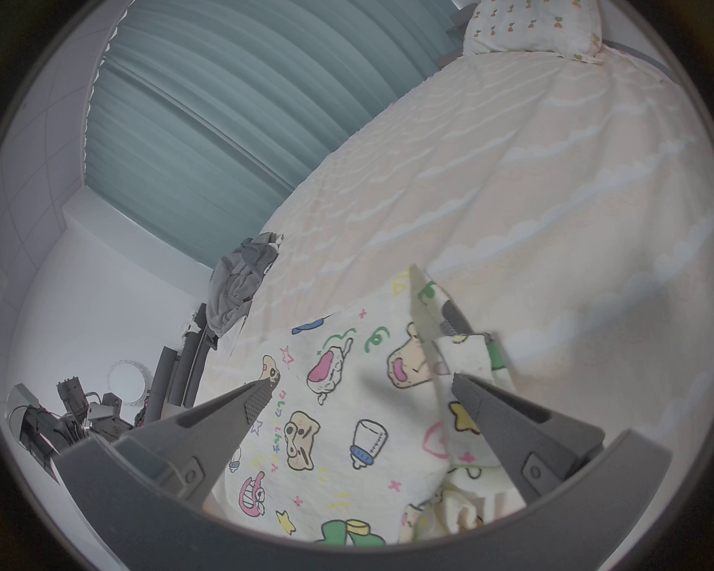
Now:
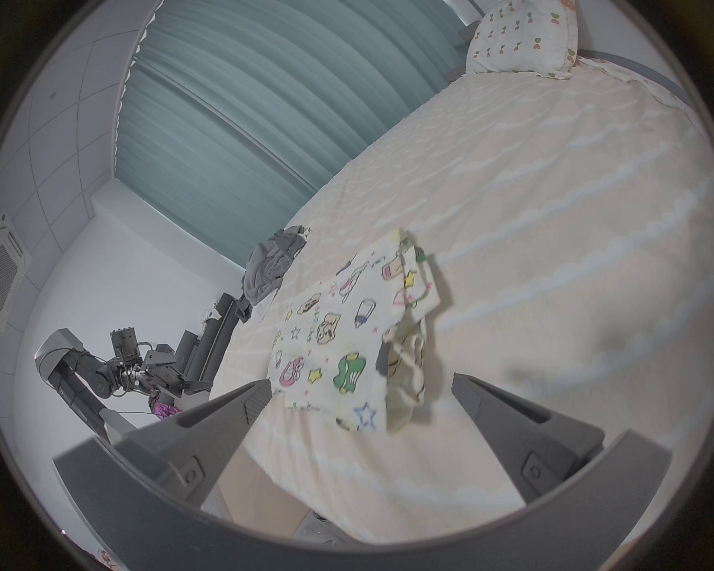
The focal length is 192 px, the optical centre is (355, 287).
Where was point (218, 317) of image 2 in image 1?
[197, 330]
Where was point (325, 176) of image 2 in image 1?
[303, 173]
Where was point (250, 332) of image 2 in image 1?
[221, 366]
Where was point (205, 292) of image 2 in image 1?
[181, 302]
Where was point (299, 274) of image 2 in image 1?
[267, 303]
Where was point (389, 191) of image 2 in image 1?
[387, 186]
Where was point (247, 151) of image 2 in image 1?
[216, 149]
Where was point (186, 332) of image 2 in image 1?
[165, 349]
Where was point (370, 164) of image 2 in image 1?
[355, 155]
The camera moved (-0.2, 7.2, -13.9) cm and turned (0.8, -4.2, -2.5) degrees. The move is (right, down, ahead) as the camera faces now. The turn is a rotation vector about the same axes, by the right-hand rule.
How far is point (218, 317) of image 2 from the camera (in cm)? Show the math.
Match in image 1: (197, 330)
Lens distortion: too large to triangulate
Depth ≈ 203.2 cm
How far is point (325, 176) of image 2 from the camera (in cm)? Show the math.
Match in image 1: (303, 173)
Lens distortion: too large to triangulate
Depth ≈ 145.5 cm
